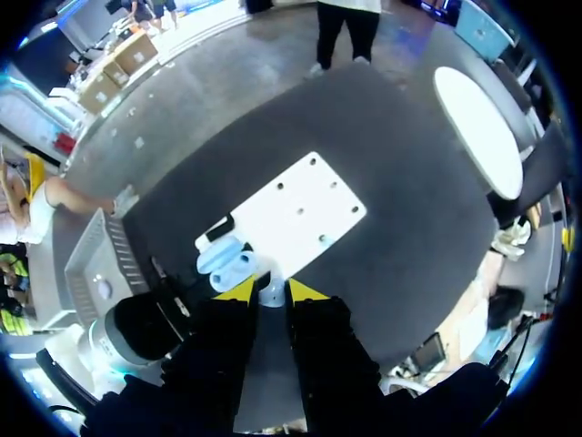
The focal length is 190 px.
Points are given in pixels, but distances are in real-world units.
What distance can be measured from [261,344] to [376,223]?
31.4 cm

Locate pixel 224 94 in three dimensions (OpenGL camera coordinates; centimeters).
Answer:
(-45.9, 98.0, -133.7)

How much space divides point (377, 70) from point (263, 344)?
0.75 m

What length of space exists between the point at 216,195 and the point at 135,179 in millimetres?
1414

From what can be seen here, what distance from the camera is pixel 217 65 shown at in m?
1.45

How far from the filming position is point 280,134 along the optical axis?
0.39 metres

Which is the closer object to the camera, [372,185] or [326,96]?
[372,185]

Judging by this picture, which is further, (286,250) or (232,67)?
(232,67)

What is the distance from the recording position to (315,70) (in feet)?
4.26

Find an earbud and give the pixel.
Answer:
(270, 291)

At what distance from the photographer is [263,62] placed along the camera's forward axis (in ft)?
4.52

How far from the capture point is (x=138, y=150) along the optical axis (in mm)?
1329

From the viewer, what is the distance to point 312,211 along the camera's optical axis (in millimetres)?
340

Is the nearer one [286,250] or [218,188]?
[286,250]

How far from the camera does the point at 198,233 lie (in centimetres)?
35.6

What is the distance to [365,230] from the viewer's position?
12.96 inches

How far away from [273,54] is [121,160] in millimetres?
1785

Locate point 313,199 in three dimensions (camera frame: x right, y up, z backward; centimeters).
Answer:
(6.1, 2.3, -34.4)
